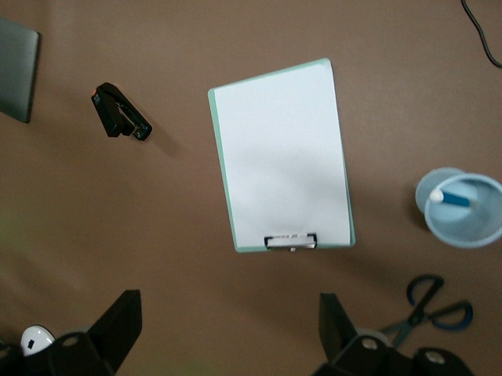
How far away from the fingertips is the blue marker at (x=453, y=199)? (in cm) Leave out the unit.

40.5

